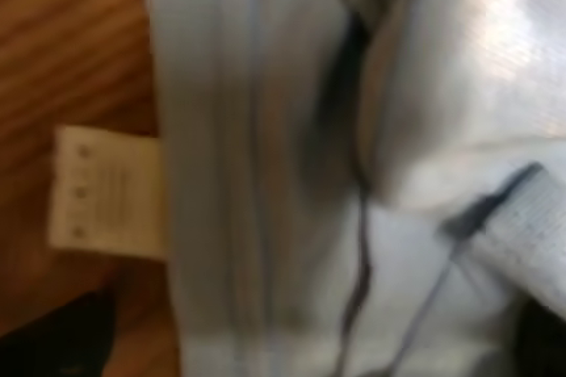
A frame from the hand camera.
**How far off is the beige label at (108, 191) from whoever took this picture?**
around 9.0 centimeters

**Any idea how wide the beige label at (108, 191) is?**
around 2.4 centimeters

